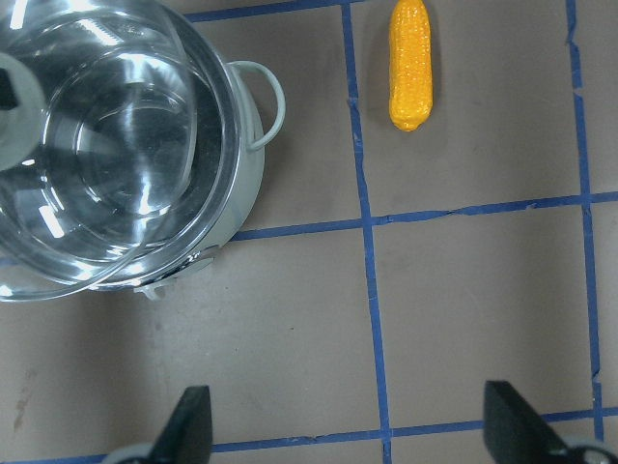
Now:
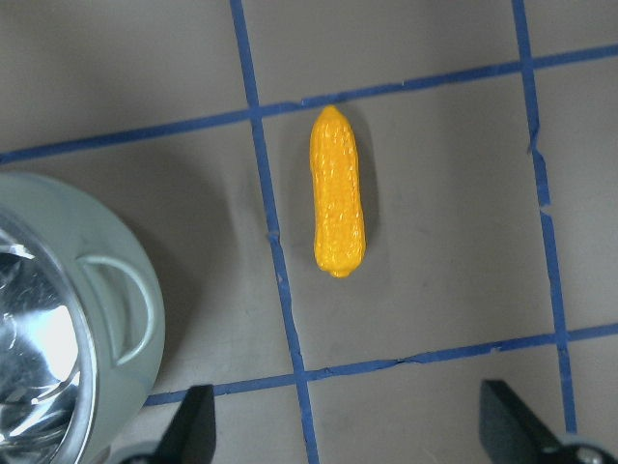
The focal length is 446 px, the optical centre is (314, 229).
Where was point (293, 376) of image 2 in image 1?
[360, 221]
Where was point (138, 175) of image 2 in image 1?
[245, 44]
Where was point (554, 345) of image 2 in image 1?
[579, 205]
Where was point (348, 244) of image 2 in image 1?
[420, 96]
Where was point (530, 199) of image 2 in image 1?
[565, 82]
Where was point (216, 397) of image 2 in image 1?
[295, 235]
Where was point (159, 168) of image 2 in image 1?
[263, 40]
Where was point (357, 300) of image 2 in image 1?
[418, 158]
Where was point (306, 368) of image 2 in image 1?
[372, 214]
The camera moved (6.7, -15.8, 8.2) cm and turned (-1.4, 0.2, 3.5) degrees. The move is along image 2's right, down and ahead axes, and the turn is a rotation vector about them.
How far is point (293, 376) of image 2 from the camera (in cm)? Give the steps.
Match in image 1: (360, 221)
Lens distortion: small
Without the rotation = (360, 221) rotated by (1.4, -0.2, -3.5) degrees = (358, 207)
Shift in y = 207 - 376 = -169 px
Pixels from centre = 207 - 229 = -22 px
Depth = (focal length × move down - pixels from centre × move ahead) / shift = (446 × (-15.8) - (-22) × 8.2) / (-169) = (-7046.8 - (-180.4)) / (-169) = -6866.4 / (-169) = 40.6 cm
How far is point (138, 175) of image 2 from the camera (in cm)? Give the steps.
Match in image 1: (245, 44)
Lens distortion: small
Without the rotation = (245, 44) rotated by (1.4, -0.2, -3.5) degrees = (231, 36)
Shift in y = 36 - 175 = -139 px
Pixels from centre = 36 - 229 = -193 px
Depth = (focal length × move down - pixels from centre × move ahead) / shift = (446 × (-15.8) - (-193) × 8.2) / (-139) = (-7046.8 - (-1582.6)) / (-139) = -5464.2 / (-139) = 39.3 cm
